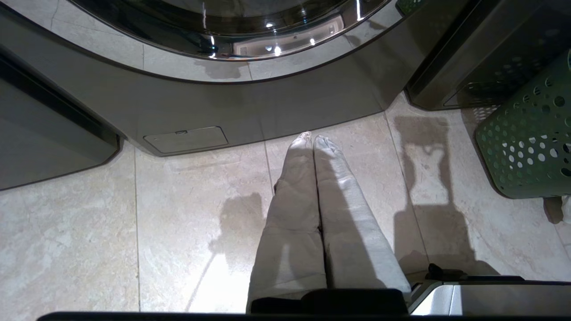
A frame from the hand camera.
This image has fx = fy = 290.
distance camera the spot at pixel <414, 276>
67.0 centimeters.
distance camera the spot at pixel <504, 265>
67.9 centimeters.
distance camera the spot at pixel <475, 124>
78.5 centimeters.
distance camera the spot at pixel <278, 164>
74.7 centimeters.
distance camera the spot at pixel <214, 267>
67.2 centimeters.
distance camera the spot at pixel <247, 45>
40.1 centimeters.
